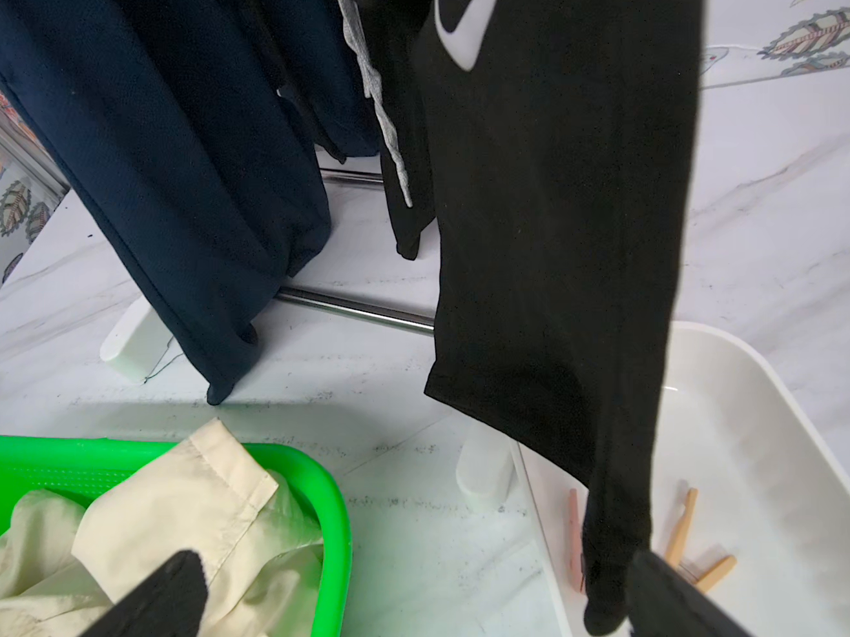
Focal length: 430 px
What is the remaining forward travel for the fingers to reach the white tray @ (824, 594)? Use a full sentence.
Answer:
Measured along the approach axis, the fingertips are short of the white tray by 3.9 in.
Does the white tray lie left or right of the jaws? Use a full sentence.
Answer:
Compared with the jaws, the white tray is off to the right.
